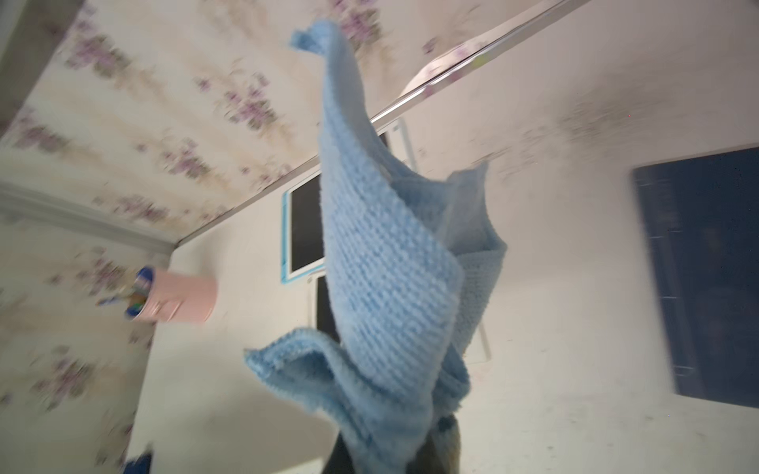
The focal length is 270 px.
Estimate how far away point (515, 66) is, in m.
0.377
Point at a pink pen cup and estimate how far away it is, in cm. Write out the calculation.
Position in the image: (180, 297)
Edge pixels: (173, 321), (180, 275)
Size in pixels = √((180 − 173)² + (321 − 275)²) = 47 px
True size ≈ 8.5 cm
Distance from the camera = focal length × true size ÷ size in pixels = 270 × 8.5 ÷ 47 = 48.8 cm
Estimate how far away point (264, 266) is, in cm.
52.0
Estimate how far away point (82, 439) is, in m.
0.553
